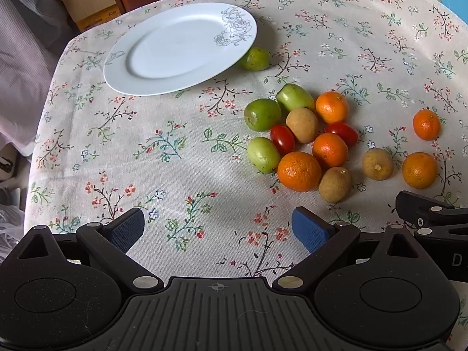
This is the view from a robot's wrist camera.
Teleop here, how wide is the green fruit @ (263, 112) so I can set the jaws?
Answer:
0.033 m
